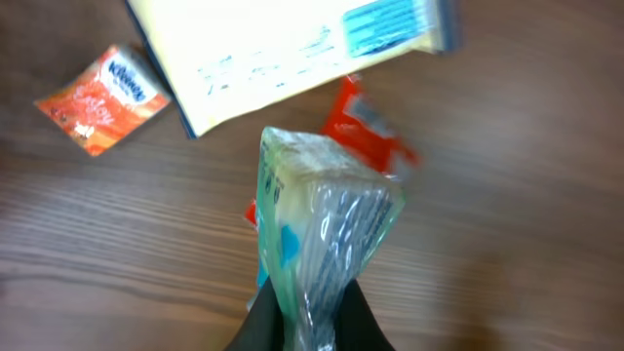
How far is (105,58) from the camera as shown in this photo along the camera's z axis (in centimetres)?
21.8

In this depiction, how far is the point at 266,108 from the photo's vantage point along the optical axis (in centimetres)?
27.9

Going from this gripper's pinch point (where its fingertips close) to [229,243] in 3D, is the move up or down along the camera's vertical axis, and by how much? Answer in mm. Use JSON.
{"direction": "down", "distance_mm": 36}

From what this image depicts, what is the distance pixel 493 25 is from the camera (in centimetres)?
27.9

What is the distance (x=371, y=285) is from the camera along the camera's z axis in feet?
1.266

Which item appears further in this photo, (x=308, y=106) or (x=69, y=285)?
(x=69, y=285)

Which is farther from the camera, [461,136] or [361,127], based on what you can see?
[461,136]

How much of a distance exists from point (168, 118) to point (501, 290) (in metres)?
0.460

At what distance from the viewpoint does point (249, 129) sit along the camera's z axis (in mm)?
284

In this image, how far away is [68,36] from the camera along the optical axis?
235 millimetres

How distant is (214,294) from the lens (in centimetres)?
35.6

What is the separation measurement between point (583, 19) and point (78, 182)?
48.4cm

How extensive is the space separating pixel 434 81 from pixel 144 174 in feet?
0.915

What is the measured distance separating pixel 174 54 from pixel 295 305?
0.731 ft

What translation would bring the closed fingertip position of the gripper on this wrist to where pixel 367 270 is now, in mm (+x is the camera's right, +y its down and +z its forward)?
(65, 78, 280)

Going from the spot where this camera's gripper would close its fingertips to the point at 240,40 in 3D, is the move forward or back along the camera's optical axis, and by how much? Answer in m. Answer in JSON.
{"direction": "forward", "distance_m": 0.139}

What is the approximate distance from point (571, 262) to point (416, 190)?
0.276 metres

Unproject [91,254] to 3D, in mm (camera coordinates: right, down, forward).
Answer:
(-221, 78, 312)

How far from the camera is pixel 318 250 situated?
0.073 metres

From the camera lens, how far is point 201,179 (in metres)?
0.297

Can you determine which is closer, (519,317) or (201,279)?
(201,279)

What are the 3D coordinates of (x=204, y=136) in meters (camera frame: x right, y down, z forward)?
(-0.096, -0.036, 0.280)

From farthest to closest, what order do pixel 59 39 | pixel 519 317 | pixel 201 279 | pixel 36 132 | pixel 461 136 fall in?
1. pixel 519 317
2. pixel 201 279
3. pixel 461 136
4. pixel 36 132
5. pixel 59 39

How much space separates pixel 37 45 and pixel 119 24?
6.2cm

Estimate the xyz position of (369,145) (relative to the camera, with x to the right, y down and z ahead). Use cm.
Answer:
(5.1, -2.8, 29.0)

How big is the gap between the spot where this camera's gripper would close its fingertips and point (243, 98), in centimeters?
19.4

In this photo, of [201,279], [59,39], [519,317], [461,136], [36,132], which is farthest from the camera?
[519,317]
